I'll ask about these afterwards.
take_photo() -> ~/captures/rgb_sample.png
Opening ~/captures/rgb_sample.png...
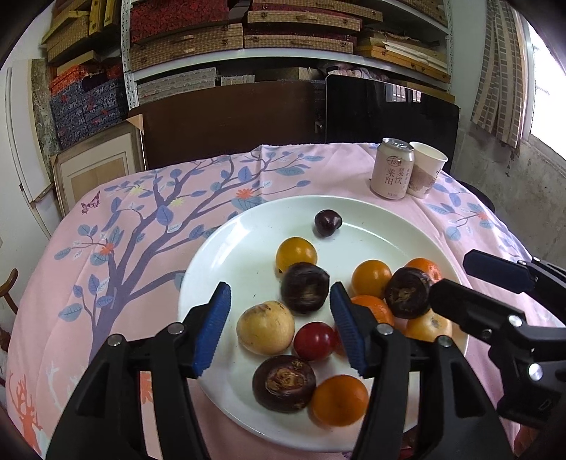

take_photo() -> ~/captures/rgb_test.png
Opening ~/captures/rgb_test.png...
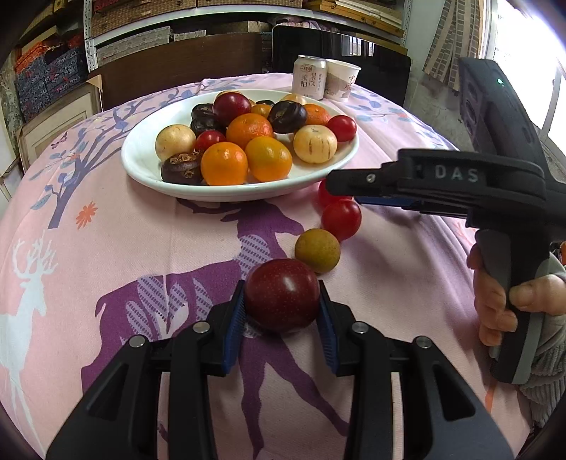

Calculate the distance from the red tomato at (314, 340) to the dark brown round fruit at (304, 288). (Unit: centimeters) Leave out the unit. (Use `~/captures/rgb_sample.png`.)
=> 4.1
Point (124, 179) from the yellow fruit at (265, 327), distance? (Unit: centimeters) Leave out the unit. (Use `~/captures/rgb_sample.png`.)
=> 47.2
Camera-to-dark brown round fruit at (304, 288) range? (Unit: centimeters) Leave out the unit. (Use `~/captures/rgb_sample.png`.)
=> 15.9
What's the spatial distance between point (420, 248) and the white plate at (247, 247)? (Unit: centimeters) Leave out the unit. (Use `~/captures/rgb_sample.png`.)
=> 19.2
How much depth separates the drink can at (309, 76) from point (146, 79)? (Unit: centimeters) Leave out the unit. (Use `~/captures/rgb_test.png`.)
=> 37.2
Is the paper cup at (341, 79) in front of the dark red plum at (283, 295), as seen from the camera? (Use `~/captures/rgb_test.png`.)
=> No
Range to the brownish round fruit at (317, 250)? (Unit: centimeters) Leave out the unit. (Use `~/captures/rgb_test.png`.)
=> 12.6
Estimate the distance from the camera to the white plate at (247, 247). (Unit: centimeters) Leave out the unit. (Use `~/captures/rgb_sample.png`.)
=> 22.4
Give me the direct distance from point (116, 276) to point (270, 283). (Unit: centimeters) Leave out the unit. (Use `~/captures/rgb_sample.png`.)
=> 18.9
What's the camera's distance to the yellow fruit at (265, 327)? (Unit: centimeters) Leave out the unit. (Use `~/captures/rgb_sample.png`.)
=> 13.1
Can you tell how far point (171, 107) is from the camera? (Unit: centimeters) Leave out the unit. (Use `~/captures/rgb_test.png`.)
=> 24.0
